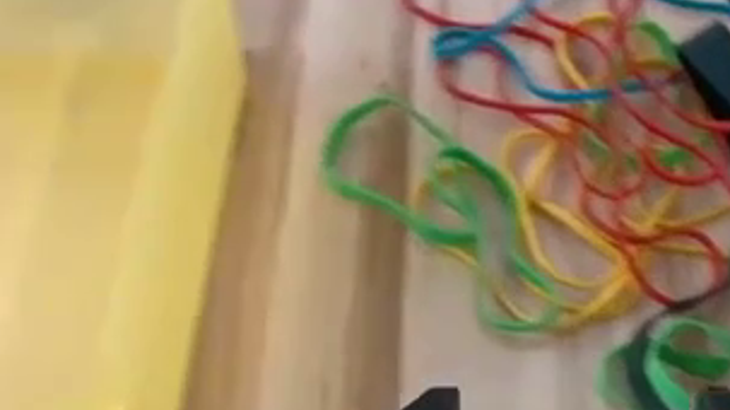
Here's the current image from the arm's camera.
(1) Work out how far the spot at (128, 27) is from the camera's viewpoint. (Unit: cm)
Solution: 33.1
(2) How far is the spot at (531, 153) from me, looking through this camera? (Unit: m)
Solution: 0.285
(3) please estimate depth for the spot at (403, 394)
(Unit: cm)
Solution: 24.0
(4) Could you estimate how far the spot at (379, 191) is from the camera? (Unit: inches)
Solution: 11.2
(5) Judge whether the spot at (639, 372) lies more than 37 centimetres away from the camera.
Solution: no
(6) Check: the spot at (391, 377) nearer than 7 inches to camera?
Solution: no
